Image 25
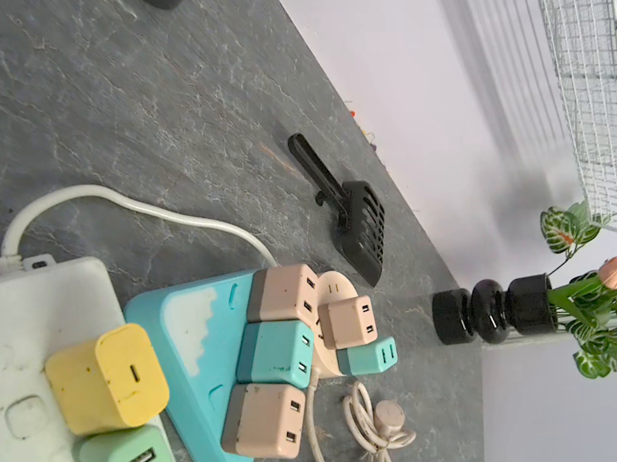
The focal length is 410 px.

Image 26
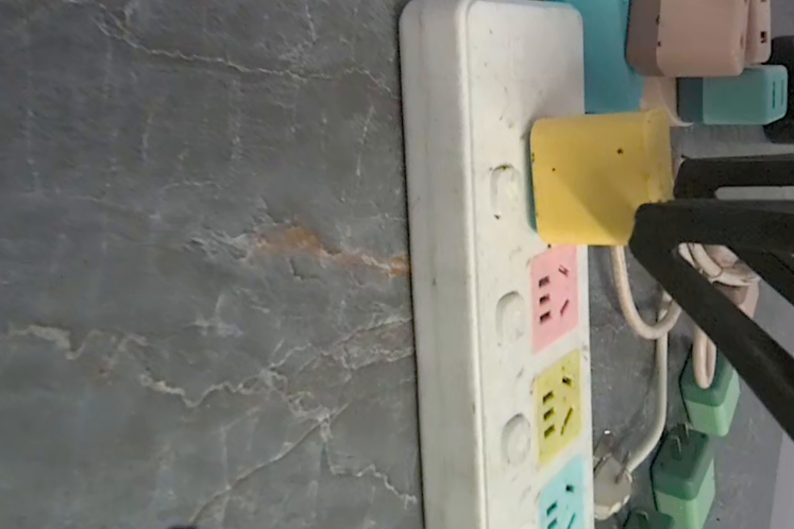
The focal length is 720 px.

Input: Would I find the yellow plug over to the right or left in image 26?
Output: right
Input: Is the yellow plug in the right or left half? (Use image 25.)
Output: left
